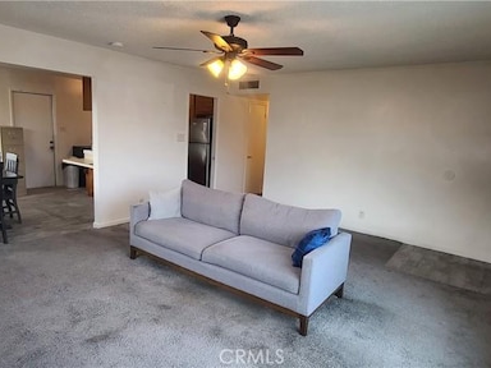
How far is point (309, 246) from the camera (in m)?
2.568
